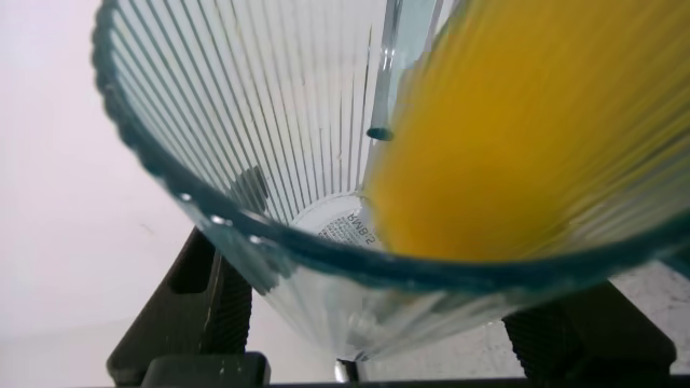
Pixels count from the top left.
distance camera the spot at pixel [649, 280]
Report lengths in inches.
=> around 8.4 inches
